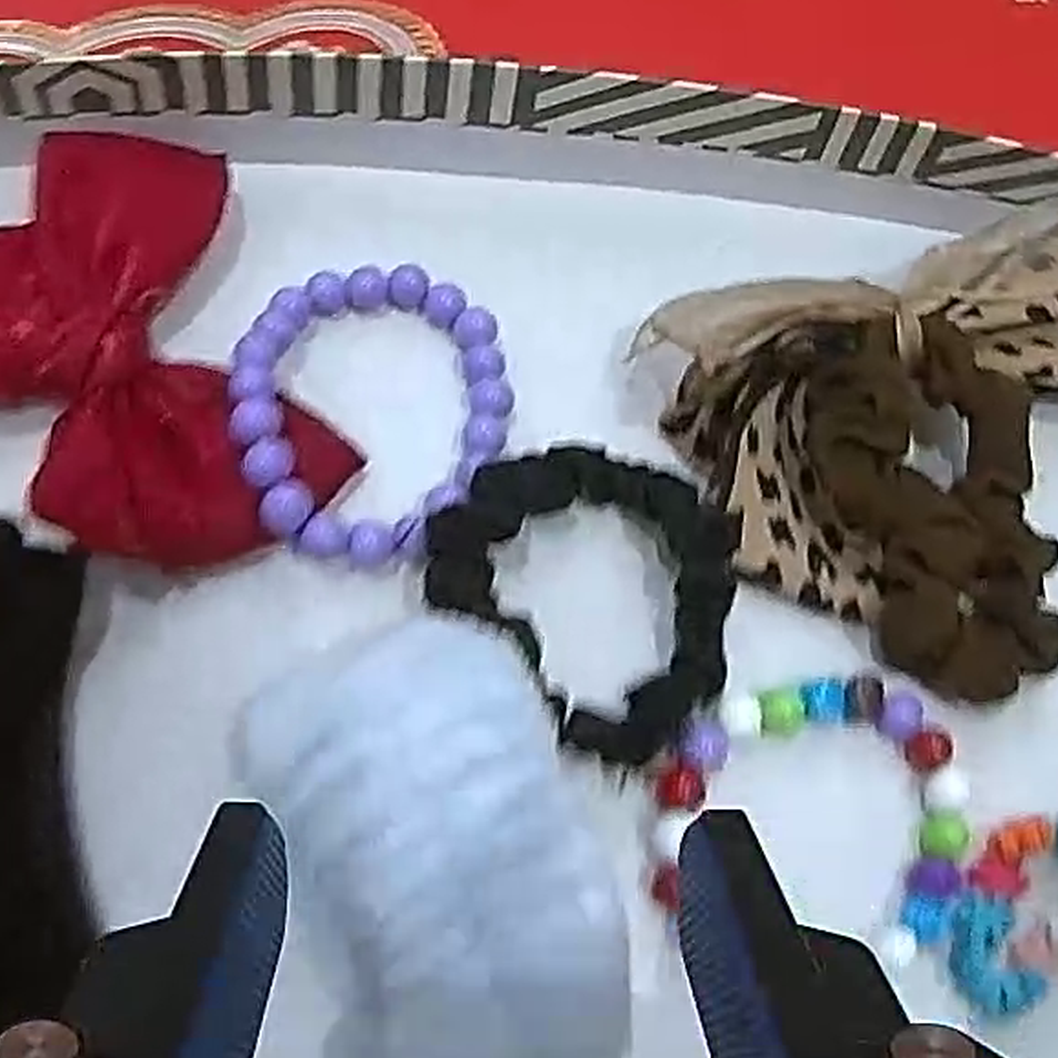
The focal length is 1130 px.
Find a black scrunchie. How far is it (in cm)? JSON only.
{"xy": [556, 479], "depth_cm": 22.2}
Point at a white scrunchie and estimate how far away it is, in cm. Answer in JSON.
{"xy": [474, 949], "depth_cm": 16.4}
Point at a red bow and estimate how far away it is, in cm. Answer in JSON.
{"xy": [48, 306], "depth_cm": 21.7}
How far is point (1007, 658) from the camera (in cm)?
21.4
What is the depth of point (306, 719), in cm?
17.2
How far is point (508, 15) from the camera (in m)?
0.295
